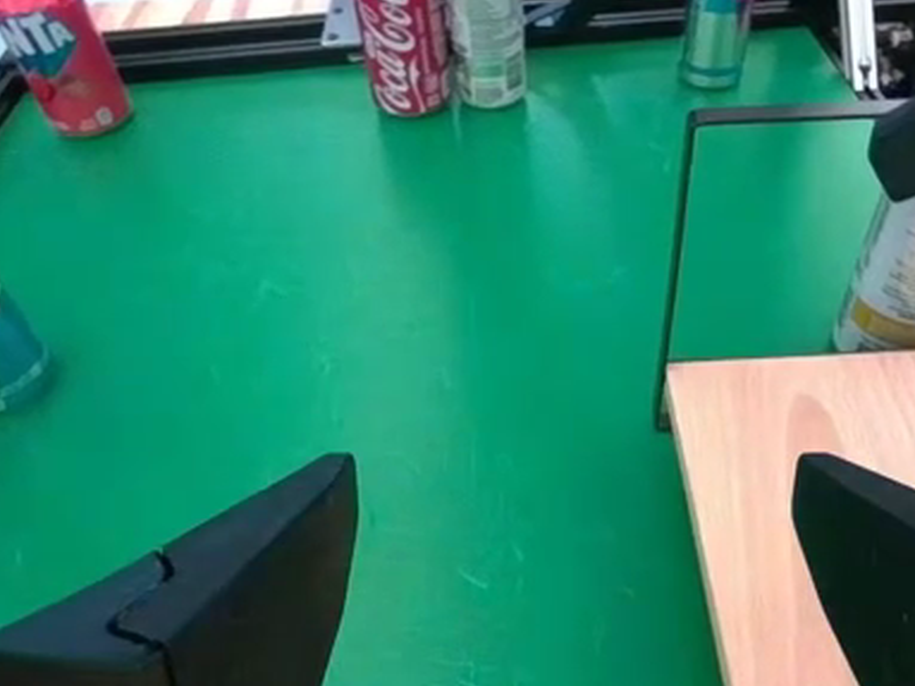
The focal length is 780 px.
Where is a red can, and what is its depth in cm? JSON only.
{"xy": [37, 8], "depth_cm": 56.5}
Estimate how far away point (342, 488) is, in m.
0.100
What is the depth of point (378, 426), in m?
0.418
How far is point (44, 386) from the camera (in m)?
0.449
